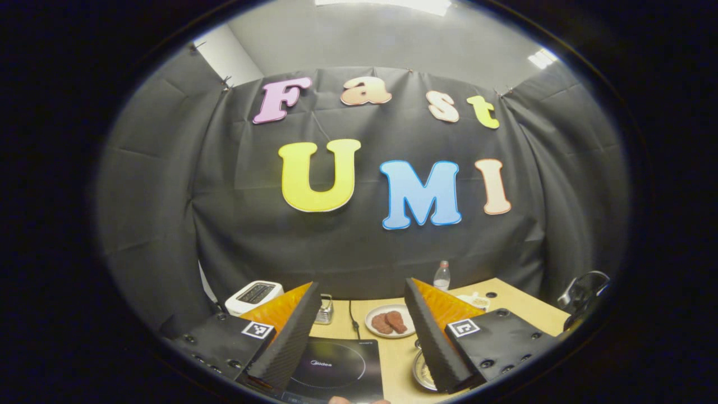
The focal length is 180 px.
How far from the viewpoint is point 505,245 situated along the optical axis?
695mm

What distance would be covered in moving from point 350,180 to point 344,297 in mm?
593

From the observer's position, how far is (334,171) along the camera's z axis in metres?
0.721

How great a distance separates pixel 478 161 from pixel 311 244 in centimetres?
89.6

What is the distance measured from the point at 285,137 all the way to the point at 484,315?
0.861m

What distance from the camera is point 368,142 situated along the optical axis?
28.32 inches

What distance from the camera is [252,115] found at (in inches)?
27.31

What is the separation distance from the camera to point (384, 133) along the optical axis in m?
0.720

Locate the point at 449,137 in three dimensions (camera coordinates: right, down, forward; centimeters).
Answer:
(43.7, -36.8, 72.4)

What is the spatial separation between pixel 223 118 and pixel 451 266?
1.477 metres

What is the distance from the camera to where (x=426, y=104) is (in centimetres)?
72.7

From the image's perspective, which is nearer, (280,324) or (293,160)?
(280,324)

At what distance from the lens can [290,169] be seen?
698 mm

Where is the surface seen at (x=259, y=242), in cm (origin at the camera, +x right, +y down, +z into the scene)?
(-43.2, 18.6, 68.5)

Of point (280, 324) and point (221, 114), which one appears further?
point (221, 114)

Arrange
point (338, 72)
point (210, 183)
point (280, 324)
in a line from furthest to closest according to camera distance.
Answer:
1. point (338, 72)
2. point (210, 183)
3. point (280, 324)

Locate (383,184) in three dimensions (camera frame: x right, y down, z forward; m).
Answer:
(0.105, -0.091, 0.716)

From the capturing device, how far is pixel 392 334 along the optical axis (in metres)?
0.435

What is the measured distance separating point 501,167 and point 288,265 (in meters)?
1.197

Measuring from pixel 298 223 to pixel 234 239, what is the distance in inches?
13.52

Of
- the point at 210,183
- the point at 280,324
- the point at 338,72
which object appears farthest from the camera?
the point at 338,72

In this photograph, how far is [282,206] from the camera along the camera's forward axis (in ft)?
2.284
